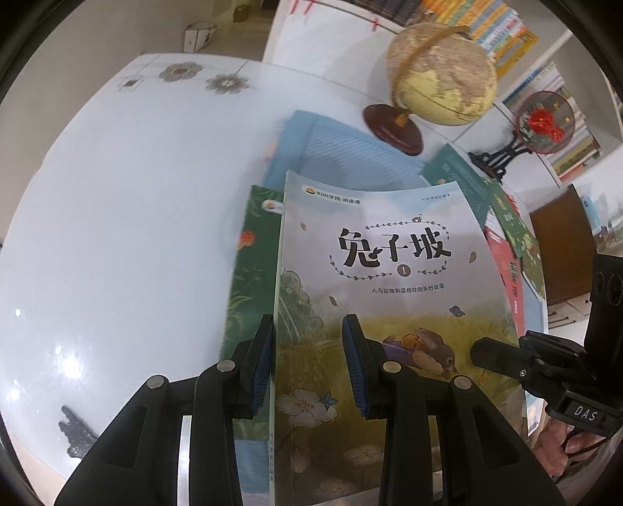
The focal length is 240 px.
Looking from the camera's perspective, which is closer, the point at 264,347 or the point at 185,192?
the point at 264,347

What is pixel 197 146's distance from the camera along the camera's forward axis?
0.861 ft

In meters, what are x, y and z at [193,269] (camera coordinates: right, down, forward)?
(-0.112, 0.010, 0.215)

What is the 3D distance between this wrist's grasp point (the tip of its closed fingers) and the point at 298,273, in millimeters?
28

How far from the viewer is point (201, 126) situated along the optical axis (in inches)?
10.82

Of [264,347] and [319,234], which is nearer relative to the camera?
[264,347]

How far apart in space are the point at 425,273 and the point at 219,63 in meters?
0.523

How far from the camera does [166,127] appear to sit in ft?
0.850

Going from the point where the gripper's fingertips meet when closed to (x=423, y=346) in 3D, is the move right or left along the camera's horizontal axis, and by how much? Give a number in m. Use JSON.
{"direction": "right", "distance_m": 0.069}

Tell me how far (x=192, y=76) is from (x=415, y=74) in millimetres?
382

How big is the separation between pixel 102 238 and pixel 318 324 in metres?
0.250

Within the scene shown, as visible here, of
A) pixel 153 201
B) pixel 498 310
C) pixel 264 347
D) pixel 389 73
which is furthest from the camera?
pixel 389 73

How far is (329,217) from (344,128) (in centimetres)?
25.9

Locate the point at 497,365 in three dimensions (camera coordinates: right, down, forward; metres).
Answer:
(0.111, 0.062, 0.098)

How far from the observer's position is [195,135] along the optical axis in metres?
0.267

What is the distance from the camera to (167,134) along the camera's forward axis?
25.5 centimetres

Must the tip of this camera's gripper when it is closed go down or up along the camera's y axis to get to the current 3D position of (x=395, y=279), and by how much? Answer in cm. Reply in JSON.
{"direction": "up", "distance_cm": 2.2}

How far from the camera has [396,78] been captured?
255 millimetres

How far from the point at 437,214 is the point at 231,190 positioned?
8.37 inches

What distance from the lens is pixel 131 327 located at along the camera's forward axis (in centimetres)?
17.7

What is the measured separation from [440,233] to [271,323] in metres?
0.142

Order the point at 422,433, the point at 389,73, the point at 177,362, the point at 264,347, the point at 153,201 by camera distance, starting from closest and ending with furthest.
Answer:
the point at 422,433 → the point at 264,347 → the point at 177,362 → the point at 153,201 → the point at 389,73

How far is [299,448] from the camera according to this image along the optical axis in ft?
0.279

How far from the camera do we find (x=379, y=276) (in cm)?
15.0

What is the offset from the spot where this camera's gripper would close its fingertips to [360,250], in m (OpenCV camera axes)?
(0.035, -0.041, 0.029)

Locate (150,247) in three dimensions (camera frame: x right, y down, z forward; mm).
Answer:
(-162, -12, 207)
